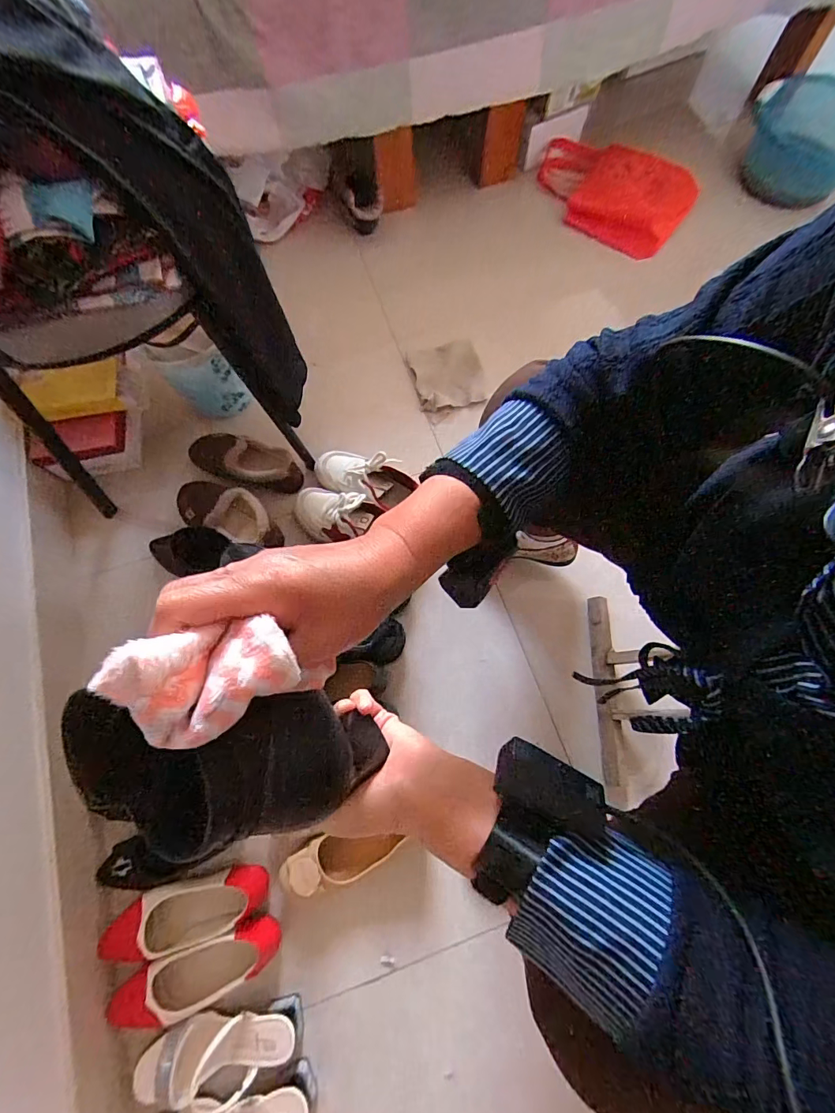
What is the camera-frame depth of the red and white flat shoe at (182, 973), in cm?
65.4
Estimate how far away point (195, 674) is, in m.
0.191
